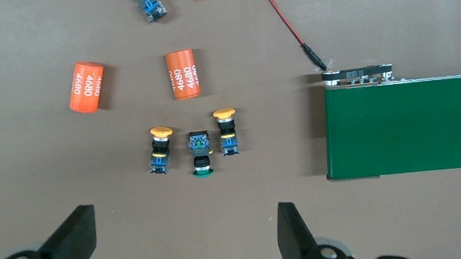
If objects were handed over in order from the top of the image to the bottom, which of the orange cylinder @ [179, 61] or the yellow-capped button @ [161, 132] would be handed over last?
the yellow-capped button
Which border of the frame, right or left, lies furthest from the yellow-capped button @ [161, 132]?
right
Seen from the camera, to align the gripper with the yellow-capped button @ [161, 132], should I move the yellow-capped button @ [161, 132] left or right?
right
